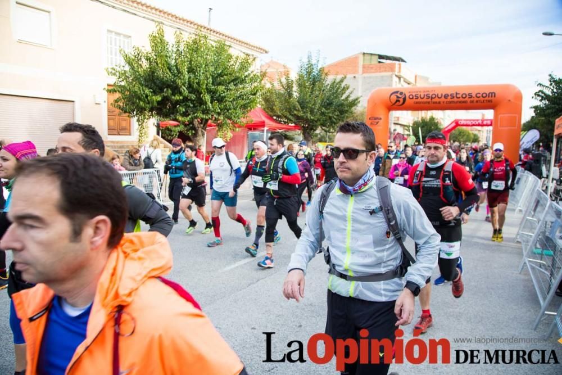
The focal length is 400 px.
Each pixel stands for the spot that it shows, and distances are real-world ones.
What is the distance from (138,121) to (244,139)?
11227 millimetres

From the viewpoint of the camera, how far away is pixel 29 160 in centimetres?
122

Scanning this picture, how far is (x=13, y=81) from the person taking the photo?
1448cm

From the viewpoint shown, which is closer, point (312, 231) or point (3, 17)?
point (312, 231)

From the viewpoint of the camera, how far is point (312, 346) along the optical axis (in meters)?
3.61

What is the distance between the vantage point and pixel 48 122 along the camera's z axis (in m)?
15.8

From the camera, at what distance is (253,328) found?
404 centimetres

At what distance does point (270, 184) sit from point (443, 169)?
2710 mm

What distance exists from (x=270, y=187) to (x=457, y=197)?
110 inches

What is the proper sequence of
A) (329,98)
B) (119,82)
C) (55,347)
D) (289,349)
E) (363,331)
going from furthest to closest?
(329,98) → (119,82) → (289,349) → (363,331) → (55,347)

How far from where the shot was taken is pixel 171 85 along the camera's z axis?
48.3 ft

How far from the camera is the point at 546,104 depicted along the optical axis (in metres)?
25.2

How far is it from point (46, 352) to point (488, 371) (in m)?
3.41

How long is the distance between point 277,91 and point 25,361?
25.9 metres

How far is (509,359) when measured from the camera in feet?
11.8

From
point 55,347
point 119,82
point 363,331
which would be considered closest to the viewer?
point 55,347

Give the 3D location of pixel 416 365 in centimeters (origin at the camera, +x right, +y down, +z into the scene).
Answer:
(117, 154, 349)

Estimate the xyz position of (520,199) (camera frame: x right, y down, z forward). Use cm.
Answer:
(705, 36, 1190)

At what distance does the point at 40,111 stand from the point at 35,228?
16.9 meters

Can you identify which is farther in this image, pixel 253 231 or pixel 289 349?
pixel 253 231

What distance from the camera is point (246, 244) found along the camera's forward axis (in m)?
7.50

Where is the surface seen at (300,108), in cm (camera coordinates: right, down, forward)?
(130, -518, 2639)

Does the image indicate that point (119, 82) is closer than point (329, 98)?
Yes
